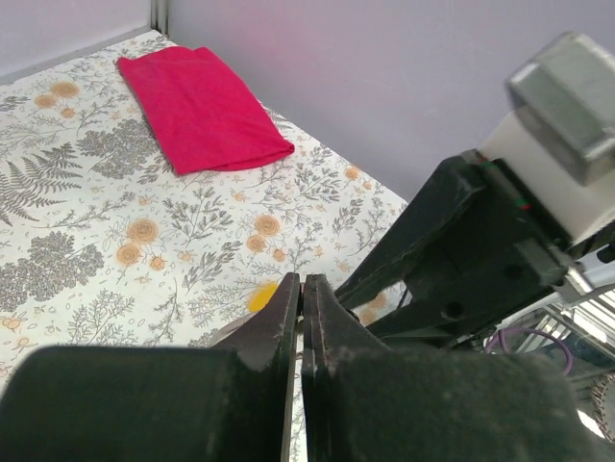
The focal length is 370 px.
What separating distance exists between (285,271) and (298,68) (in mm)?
417

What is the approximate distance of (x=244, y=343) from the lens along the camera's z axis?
0.08 m

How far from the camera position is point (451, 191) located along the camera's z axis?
0.17 m

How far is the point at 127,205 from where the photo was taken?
1.744ft

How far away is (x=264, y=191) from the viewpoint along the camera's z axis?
0.63 m

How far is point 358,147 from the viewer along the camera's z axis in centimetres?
77.7

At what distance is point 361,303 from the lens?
0.667 ft

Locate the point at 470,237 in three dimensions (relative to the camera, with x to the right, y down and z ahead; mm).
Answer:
(72, 0, 168)

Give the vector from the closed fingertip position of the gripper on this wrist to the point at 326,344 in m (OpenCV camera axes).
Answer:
(0.007, 0.004, -0.070)

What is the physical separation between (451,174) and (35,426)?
164mm

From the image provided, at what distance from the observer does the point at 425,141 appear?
704mm

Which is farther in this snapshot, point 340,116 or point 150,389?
point 340,116

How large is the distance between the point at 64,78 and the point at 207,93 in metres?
0.23

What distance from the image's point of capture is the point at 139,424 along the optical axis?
0.097 ft

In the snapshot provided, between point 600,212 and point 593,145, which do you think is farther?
point 600,212

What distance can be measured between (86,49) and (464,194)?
0.78m

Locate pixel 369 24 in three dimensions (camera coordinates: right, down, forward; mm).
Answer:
(100, -354, 620)

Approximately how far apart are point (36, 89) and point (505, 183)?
2.327 ft

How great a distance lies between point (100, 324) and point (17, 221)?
0.18 metres

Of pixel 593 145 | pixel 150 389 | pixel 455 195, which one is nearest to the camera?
pixel 150 389

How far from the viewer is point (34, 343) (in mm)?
404

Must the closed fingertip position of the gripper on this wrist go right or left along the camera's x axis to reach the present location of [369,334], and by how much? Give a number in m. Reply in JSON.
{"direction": "right", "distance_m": 0.018}

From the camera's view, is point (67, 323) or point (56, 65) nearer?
point (67, 323)

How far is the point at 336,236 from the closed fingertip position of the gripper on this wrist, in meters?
0.48

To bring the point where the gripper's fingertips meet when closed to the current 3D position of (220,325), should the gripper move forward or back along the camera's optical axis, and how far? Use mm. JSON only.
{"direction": "forward", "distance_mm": 334}

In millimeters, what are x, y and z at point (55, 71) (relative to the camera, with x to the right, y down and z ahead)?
(-429, -277, 622)

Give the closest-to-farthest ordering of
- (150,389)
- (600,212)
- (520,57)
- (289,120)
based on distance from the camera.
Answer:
1. (150,389)
2. (600,212)
3. (520,57)
4. (289,120)
